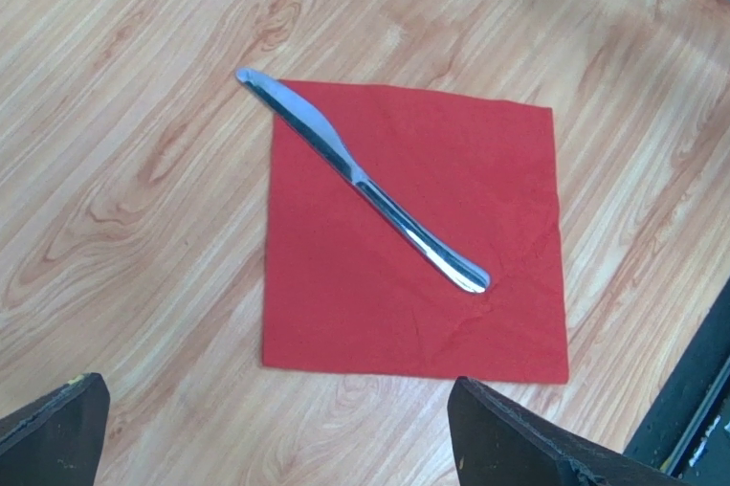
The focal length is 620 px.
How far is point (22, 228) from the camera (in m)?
0.402
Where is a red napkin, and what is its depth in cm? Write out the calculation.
Location: (367, 314)
Endpoints: (268, 224), (560, 239)
Span in pixels = √((560 − 268)² + (239 − 224)²) = 292 px
Real span ≈ 20.1 cm
Depth = focal length × real span ÷ span in pixels = 620 × 20.1 ÷ 292 = 42.7 cm
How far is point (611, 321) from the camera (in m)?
0.422
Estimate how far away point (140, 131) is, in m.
0.420
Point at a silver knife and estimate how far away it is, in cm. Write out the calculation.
Location: (291, 106)
Endpoints: (251, 69), (484, 290)
Span in pixels = √((484 − 251)² + (290 − 69)²) = 321 px
Real span ≈ 22.1 cm
Depth = focal length × real span ÷ span in pixels = 620 × 22.1 ÷ 321 = 42.7 cm
